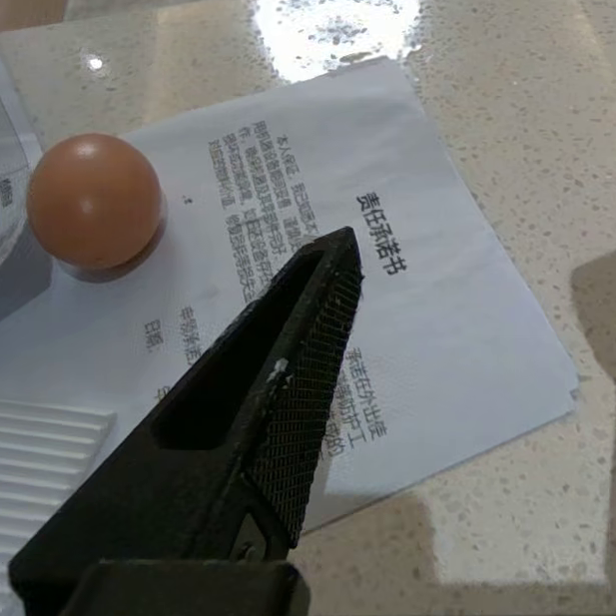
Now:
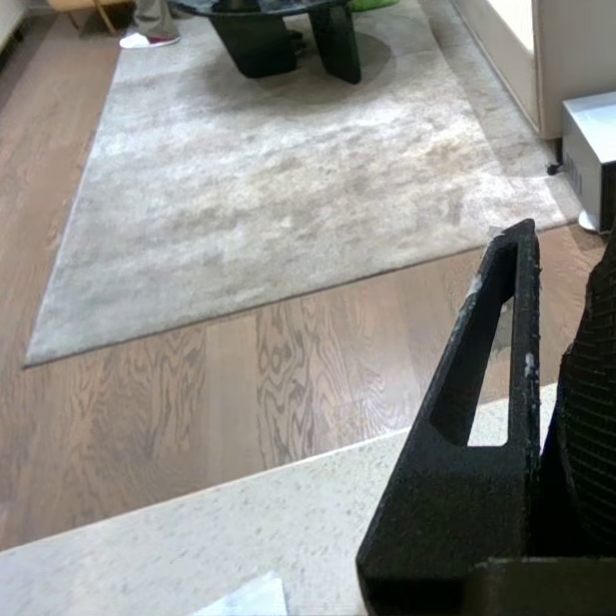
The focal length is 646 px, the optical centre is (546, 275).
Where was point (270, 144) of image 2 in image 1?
out of view
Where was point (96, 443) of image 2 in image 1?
hidden
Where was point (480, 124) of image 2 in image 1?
out of view
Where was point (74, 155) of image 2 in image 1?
out of view
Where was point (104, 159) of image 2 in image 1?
out of view
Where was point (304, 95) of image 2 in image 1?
out of view
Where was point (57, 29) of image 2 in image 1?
out of view
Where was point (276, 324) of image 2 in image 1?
hidden
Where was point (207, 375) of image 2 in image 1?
hidden
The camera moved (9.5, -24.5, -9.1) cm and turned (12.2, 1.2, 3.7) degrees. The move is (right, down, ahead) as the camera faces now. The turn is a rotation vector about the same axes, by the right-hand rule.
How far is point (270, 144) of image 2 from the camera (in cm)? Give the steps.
Same point in image 1: out of view, so can't triangulate
Estimated depth ≈ 250.3 cm
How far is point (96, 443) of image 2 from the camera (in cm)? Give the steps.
Same point in image 1: hidden, so can't triangulate
Estimated depth ≈ 155.5 cm
